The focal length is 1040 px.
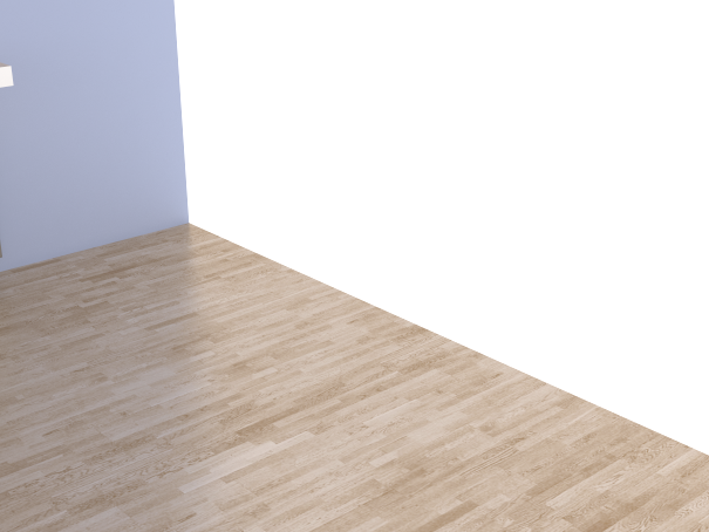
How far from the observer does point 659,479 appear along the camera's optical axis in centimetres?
257

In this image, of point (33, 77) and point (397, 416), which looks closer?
point (397, 416)

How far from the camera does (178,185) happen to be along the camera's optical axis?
14.1 feet

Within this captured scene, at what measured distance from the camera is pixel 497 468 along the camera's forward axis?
262 centimetres

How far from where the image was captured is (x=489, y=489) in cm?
253

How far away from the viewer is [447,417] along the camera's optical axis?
9.36ft

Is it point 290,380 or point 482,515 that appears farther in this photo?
point 290,380

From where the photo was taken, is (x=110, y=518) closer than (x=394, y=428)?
Yes

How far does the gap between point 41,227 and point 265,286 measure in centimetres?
92

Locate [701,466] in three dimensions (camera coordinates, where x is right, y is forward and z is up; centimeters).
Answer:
(87, 262, -50)

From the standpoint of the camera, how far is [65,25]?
12.4ft

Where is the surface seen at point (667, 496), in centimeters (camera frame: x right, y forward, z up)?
(75, 250, -55)

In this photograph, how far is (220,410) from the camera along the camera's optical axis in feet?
9.49

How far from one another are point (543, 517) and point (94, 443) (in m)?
1.17

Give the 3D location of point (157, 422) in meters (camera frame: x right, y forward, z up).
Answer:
(-0.54, 2.83, -0.43)

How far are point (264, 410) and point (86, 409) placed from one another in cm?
50

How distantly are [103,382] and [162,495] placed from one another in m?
0.64

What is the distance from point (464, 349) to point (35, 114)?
5.93 feet

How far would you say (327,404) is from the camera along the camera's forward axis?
2922 mm

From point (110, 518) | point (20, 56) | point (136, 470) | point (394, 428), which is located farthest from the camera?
point (20, 56)

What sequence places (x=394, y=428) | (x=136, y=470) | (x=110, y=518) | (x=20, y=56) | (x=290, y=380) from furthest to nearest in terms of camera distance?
(x=20, y=56), (x=290, y=380), (x=394, y=428), (x=136, y=470), (x=110, y=518)

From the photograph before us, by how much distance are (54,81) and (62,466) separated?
171 cm

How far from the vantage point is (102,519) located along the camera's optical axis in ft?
7.94
